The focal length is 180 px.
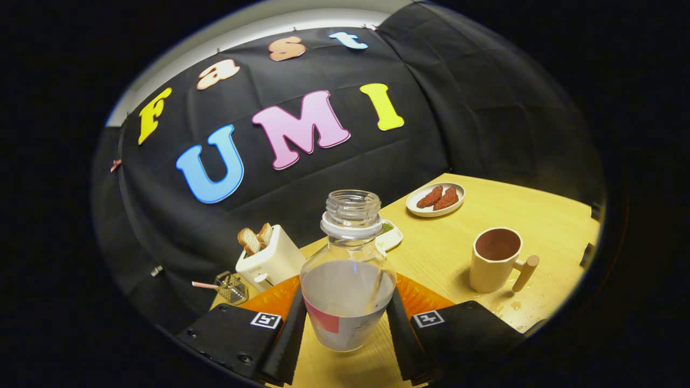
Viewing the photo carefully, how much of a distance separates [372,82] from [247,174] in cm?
79.9

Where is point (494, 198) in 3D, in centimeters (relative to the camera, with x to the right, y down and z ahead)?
(46.8, -1.1, 43.3)

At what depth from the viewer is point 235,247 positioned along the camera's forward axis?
59.5cm

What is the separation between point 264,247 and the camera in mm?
350

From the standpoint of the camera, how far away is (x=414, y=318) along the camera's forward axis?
62 mm

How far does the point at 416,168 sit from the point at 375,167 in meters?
0.251

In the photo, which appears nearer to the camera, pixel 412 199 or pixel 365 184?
pixel 412 199

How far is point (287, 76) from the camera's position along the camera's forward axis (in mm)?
588

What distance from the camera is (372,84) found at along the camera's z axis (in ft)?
2.368

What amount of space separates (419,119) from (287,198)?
0.844 m

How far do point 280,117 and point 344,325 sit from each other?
76.4 cm

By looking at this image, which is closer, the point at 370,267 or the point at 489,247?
the point at 370,267

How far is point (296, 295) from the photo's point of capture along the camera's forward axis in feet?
0.312

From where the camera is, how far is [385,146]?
2.550 feet

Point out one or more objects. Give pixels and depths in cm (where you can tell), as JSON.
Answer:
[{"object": "white plate", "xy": [435, 199], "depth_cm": 54.6}, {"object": "orange ribbed coaster", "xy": [426, 296], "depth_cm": 8.6}, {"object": "small wire basket", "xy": [233, 288]}, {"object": "cream toaster", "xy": [269, 258], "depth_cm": 30.4}, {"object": "bottle", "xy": [347, 275], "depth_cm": 8.7}, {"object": "cup", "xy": [496, 260]}]

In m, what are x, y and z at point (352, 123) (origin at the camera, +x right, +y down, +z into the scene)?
(0.013, -0.395, 0.710)

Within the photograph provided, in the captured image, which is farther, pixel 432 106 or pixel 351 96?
pixel 432 106

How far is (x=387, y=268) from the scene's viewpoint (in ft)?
0.318
